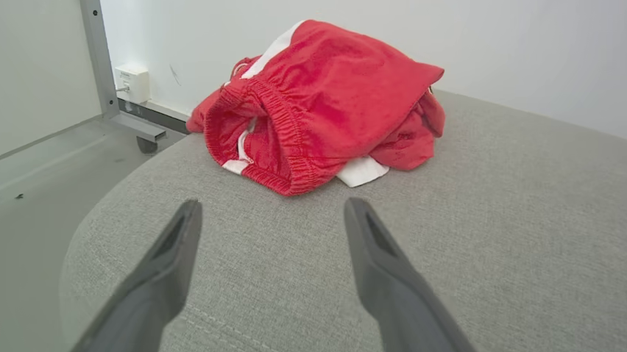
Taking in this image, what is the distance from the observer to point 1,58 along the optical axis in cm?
66.5

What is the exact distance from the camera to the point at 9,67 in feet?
2.247

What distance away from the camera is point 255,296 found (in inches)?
8.71

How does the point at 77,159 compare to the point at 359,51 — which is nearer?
the point at 359,51

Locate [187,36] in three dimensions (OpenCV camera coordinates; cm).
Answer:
(-32.7, -36.5, 91.1)

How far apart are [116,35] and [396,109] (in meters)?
1.024

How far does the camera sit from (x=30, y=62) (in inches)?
28.52

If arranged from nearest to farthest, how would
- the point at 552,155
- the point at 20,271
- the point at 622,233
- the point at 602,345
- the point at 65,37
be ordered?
the point at 602,345 < the point at 622,233 < the point at 552,155 < the point at 20,271 < the point at 65,37

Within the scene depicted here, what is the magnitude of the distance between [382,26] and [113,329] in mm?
760

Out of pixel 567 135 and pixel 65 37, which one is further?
pixel 65 37

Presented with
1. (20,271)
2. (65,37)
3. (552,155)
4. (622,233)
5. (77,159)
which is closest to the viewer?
(622,233)

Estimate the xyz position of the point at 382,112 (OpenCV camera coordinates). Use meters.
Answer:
(0.054, -0.051, 0.299)

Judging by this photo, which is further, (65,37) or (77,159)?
(77,159)

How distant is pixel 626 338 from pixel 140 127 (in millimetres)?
981

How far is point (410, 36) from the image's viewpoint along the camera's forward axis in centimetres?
71.9

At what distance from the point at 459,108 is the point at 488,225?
0.233 meters

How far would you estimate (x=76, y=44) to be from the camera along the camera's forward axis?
2.689ft

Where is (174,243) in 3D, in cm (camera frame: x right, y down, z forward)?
(-3.5, 1.7, 8.6)

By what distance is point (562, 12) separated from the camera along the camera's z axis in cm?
62.0

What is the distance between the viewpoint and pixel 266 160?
1.026 feet

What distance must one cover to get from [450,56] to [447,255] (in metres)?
0.554

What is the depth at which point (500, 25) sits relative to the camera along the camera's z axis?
659 mm

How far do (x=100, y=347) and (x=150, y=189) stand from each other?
0.259 meters
